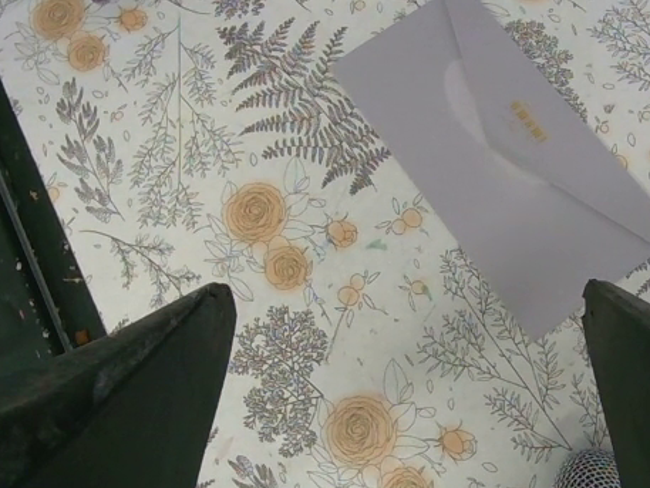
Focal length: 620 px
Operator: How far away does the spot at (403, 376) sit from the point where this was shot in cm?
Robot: 35.5 centimetres
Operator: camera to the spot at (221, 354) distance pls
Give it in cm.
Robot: 14.5 centimetres
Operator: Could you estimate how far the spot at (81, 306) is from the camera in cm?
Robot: 41.0 centimetres
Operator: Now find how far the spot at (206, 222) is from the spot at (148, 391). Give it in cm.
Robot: 29.9 centimetres
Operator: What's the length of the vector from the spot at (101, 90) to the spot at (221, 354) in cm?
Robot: 34.5 centimetres
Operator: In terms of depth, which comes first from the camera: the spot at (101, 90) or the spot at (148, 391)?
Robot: The spot at (148, 391)
